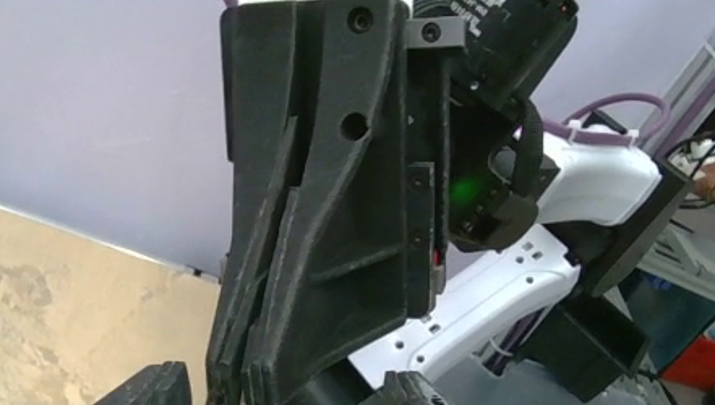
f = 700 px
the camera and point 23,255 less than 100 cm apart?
Yes.

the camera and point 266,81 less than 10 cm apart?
No.

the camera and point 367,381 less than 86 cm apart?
Yes.

